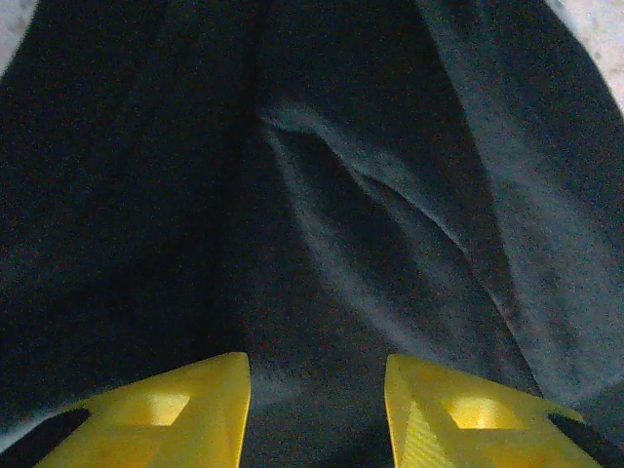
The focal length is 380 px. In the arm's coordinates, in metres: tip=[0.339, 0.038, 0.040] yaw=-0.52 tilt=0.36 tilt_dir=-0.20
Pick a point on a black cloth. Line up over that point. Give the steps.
Black cloth: pixel (324, 187)
Spot straight below the gripper: (294, 328)
Offset right in the picture ≈ 0.011 m
Offset up in the picture ≈ 0.040 m
Picture right, in the arm's axes = (cos(yaw), sin(yaw)) = (cos(-0.52), sin(-0.52)) = (0.868, -0.497)
Picture up, in the arm's axes = (-sin(yaw), cos(yaw)) = (0.497, 0.868)
Move = offset right × picture right + offset up × picture up = 0.011 × (0.868, -0.497) + 0.040 × (0.497, 0.868) = (0.029, 0.029) m
Target = tip + move = (0.339, 0.038) + (0.029, 0.029) = (0.368, 0.067) m
Length of the move = √(0.029² + 0.029²) = 0.041 m
Lined up before the move (within 0.02 m)? 0.041 ≥ 0.02, so no
